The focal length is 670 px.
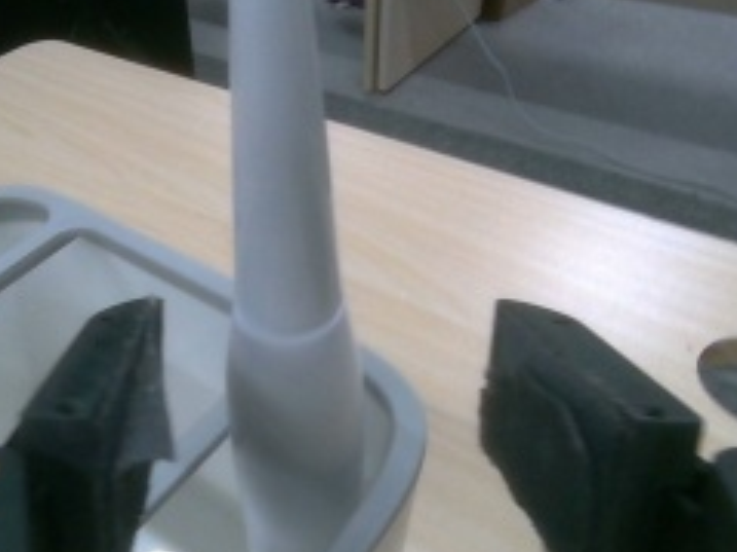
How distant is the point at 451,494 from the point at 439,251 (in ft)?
0.437

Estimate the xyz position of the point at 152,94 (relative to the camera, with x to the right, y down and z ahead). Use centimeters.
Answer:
(-15.2, -12.9, 46.0)

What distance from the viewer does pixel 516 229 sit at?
1.165 feet

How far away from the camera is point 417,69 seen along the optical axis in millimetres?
1889

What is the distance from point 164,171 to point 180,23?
1070 millimetres

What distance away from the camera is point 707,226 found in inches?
55.87

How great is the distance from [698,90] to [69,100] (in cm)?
173.4

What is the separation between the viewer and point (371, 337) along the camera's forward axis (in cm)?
29.7

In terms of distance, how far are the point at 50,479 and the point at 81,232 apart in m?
0.124

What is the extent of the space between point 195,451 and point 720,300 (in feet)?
0.920

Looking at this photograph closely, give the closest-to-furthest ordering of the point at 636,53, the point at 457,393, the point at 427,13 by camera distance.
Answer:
the point at 457,393 → the point at 427,13 → the point at 636,53

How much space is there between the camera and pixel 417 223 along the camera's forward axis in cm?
35.7

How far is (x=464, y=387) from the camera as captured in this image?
27.9cm

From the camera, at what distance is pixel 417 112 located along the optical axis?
1.721 metres

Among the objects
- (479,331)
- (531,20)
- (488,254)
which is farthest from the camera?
(531,20)

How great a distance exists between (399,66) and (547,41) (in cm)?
48.3

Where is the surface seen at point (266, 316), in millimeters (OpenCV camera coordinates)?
(-12, 5, 75)

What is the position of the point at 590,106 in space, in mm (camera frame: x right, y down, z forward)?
(530, -412, 1751)

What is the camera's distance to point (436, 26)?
1875 millimetres

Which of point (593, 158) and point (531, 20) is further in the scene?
point (531, 20)

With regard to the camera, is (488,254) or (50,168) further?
(50,168)

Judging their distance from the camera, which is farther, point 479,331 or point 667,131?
point 667,131

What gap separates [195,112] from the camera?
441 mm
